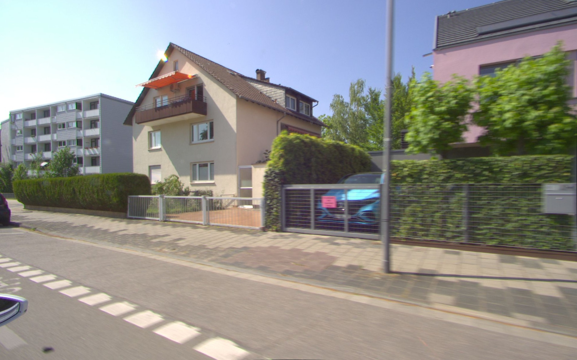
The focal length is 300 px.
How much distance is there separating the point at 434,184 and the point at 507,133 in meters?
1.70

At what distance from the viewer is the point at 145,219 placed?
12506 millimetres

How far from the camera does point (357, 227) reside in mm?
9124

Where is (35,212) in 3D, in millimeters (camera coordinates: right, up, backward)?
(-13997, -1461, -16300)

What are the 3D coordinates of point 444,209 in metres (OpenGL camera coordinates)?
(3.44, -0.51, -6.54)

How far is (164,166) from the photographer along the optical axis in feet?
78.0

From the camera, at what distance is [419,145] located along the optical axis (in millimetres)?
6878

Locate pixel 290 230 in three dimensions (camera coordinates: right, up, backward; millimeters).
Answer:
(42, -1271, -8722)

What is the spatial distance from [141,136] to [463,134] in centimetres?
2530

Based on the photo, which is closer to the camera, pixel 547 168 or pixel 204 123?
pixel 547 168

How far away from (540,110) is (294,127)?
20216 millimetres

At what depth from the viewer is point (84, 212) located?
15.7 metres

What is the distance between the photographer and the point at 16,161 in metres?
52.6

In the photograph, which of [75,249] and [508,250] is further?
[75,249]

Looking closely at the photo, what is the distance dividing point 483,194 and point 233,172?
15.5 m

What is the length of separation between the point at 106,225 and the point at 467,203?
1222 centimetres

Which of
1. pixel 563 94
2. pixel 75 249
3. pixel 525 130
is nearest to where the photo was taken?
pixel 563 94

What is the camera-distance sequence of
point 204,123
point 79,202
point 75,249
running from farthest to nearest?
point 204,123 > point 79,202 > point 75,249

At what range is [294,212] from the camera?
9182 mm

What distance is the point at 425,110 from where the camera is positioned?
6.55 meters

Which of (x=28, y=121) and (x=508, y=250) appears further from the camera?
(x=28, y=121)

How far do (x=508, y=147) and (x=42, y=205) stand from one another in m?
24.4

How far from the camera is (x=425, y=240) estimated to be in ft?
22.0
